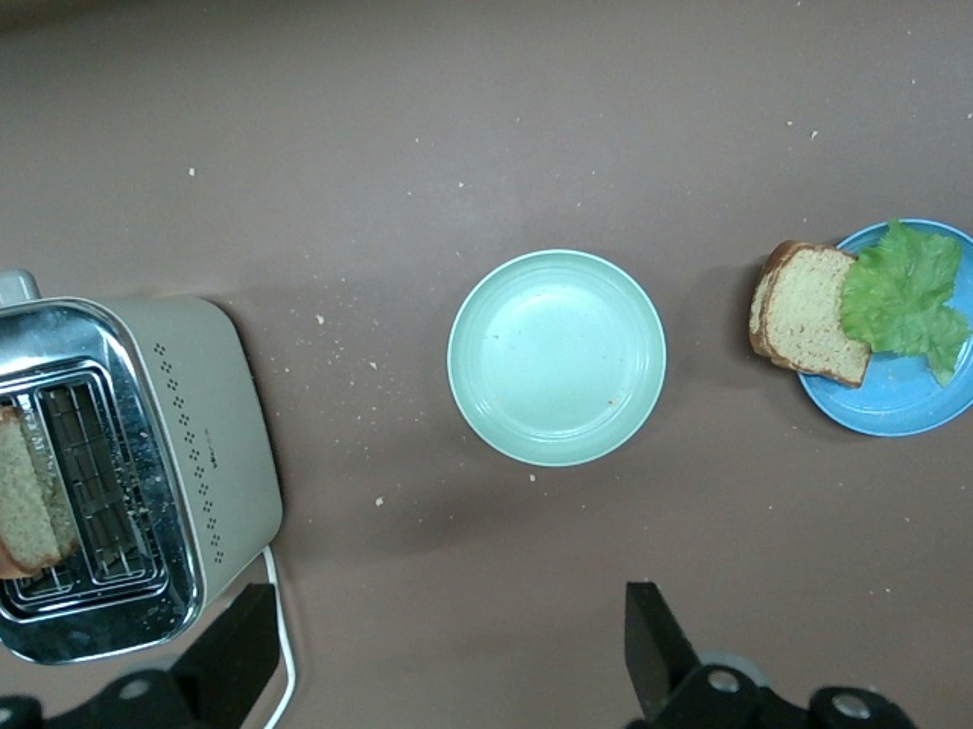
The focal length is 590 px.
Input: Which side of the toaster would you tap to send it toward the middle of the picture, right or left? Format: JSON
Output: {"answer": "left"}
Input: A puck slides from the toaster horizontally toward the left border of the image. Will it go over the image's central vertical line? Format: JSON
Output: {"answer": "no"}
